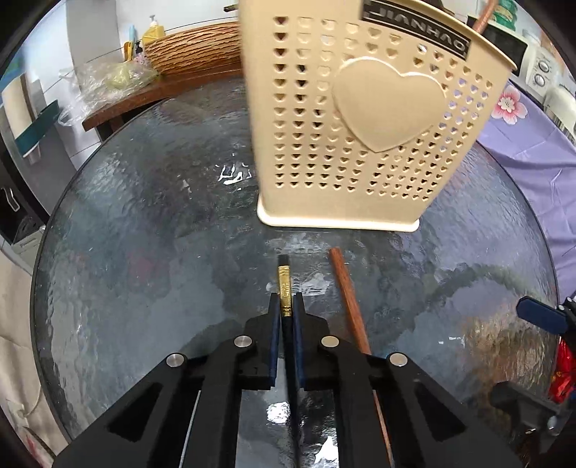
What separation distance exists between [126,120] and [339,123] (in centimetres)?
70.0

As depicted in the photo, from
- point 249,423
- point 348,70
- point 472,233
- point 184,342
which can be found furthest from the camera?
point 472,233

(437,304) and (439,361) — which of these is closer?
(439,361)

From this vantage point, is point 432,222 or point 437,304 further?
point 432,222

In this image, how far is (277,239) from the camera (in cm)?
15.6

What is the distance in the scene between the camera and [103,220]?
0.536 ft

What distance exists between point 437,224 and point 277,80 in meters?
0.181

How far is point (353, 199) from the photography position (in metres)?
0.137

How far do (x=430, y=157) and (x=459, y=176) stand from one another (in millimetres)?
195

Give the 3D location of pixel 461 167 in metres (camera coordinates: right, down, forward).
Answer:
(0.254, -0.109, 0.235)

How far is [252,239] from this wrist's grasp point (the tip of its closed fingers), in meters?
0.051

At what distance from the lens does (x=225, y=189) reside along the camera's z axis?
183 millimetres

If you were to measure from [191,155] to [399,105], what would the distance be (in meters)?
0.210

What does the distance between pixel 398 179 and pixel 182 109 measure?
35.5 cm

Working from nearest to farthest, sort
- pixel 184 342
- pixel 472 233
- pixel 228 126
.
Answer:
pixel 184 342 → pixel 472 233 → pixel 228 126

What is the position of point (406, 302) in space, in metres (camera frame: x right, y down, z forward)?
(0.082, 0.041, 0.132)

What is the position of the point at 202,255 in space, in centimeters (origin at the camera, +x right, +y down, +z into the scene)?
(-6.0, 0.9, 14.8)

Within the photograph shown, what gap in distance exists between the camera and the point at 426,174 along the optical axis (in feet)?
0.376

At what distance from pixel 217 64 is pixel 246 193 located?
21.59 inches

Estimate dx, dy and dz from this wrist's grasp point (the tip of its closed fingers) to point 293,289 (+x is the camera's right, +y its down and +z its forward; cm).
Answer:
(0.4, -0.5, 0.6)

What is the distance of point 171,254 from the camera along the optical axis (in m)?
0.147

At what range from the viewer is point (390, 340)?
118 millimetres

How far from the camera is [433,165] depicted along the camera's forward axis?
0.352ft

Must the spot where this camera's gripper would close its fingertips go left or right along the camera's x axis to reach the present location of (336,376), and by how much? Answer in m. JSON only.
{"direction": "right", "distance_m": 0.017}

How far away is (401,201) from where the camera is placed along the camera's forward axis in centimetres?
13.6

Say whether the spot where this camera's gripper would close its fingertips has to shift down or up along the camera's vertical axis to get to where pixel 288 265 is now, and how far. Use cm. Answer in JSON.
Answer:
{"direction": "up", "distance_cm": 1.9}
